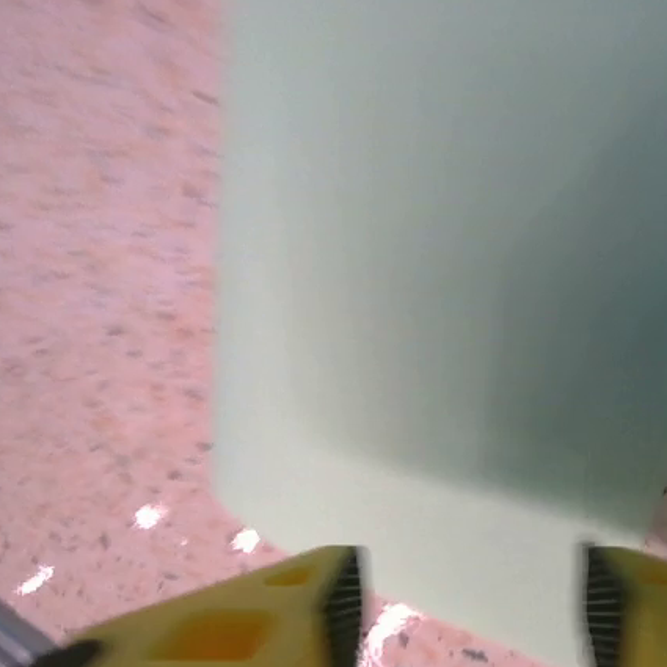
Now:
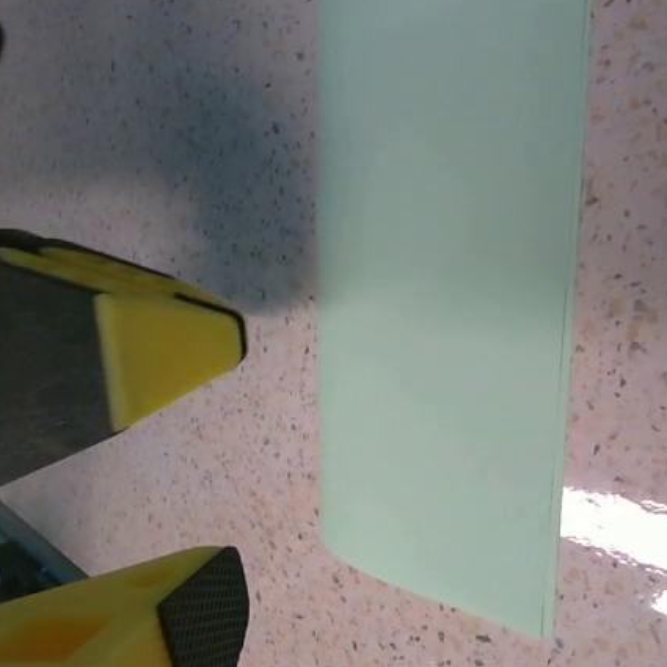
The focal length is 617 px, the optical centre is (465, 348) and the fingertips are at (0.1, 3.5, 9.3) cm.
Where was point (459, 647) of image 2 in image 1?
[432, 658]
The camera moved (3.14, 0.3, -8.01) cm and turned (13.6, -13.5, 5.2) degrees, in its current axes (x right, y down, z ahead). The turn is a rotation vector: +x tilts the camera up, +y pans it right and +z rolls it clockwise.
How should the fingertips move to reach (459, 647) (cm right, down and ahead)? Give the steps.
Same point in image 1: (432, 658)
Lens distortion: small
With the camera's turn undone = (432, 658) rotated by (-13.6, 13.5, -5.2) degrees = (628, 877)
Shift in y = 877 - 647 = 230 px
Pixels from centre = 877 - 348 = 529 px
Depth = (focal length · move down - pixels from centre · move ahead) / shift = (617 · 0.3 - 529 · (-8.01)) / 230 = (185.1 - (-4237.29)) / 230 = 4422.39 / 230 = 19.2 cm
Right of the camera = (x - centre x) · depth / focal length = (459 - 465) · 19.2 / 617 = -0.2 cm
Down from the camera = (y - centre y) · depth / focal length = (647 - 348) · 19.2 / 617 = 9.3 cm
Offset = (right, down, depth) - fingertips = (-0.2, 9.3, 19.2) - (0.1, 3.5, 9.3) = (-0.3, 5.8, 9.9) cm
Is that point where the fingertips would close? no
